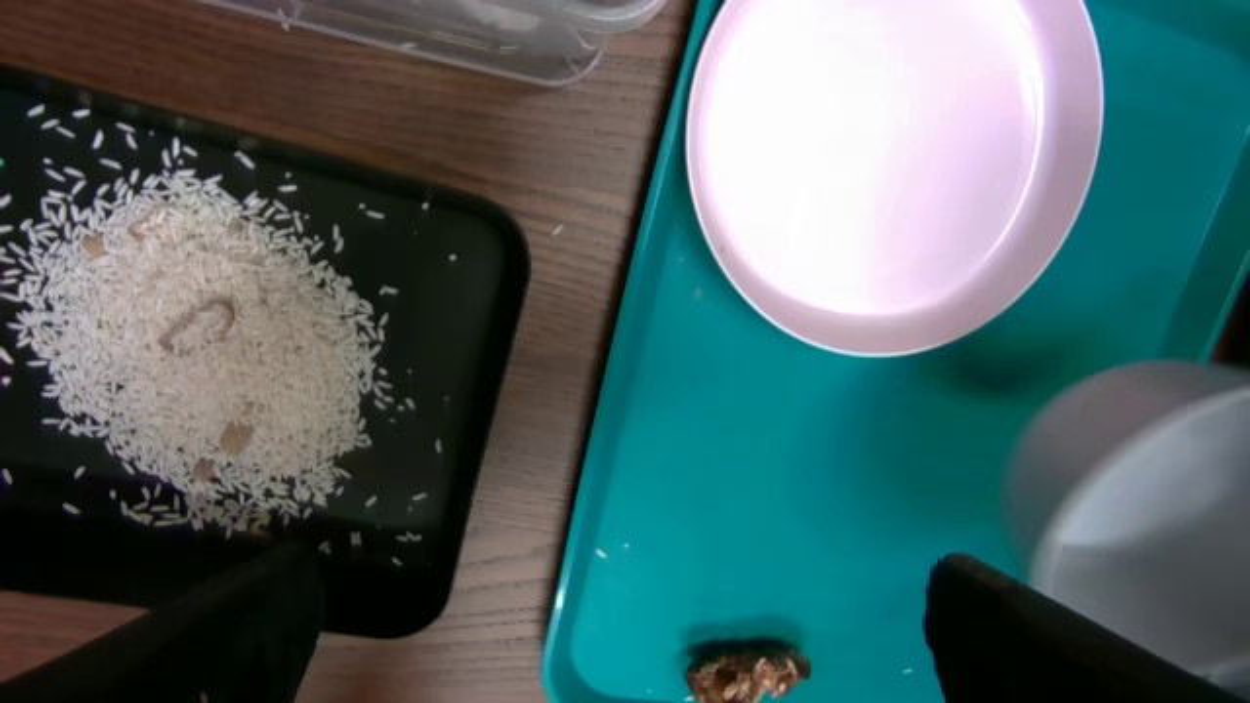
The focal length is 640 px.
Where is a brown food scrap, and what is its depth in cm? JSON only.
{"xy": [739, 672], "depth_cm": 32.1}
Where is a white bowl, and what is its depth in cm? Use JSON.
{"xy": [895, 124], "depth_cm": 28.0}
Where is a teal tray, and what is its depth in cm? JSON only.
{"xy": [795, 465], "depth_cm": 31.7}
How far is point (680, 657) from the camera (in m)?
0.33
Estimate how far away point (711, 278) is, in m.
0.29
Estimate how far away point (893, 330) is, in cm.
29.6
